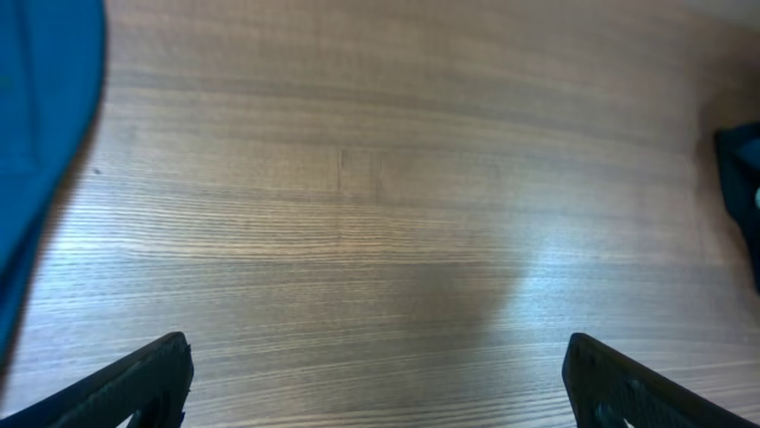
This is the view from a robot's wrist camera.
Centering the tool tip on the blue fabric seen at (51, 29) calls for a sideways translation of 244 mm to the left.
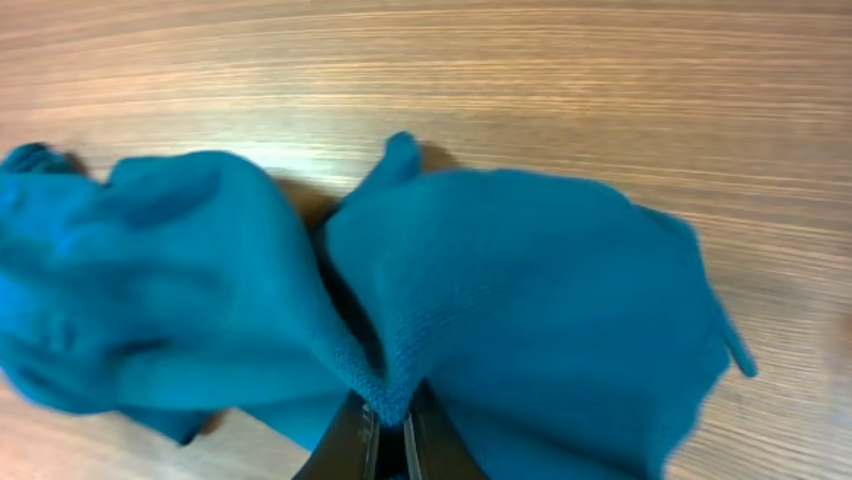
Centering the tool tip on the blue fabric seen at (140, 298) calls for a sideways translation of 182 mm to the left.
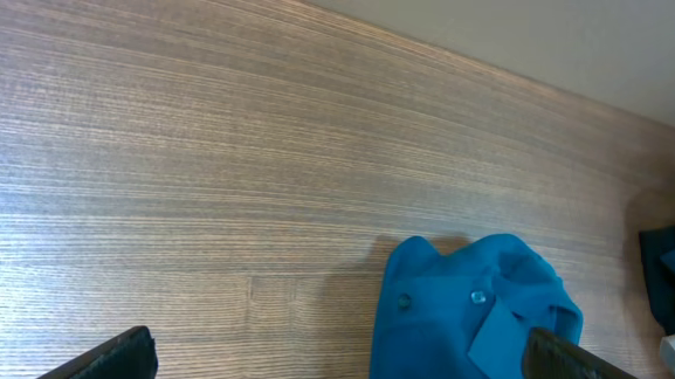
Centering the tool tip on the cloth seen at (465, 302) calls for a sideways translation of 103 mm to the right.
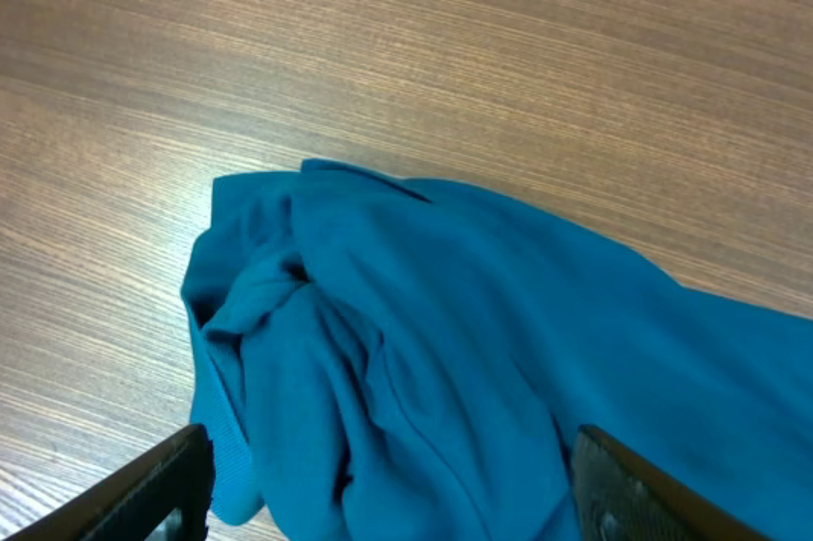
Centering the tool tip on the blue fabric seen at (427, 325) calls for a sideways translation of 17 mm to the right.
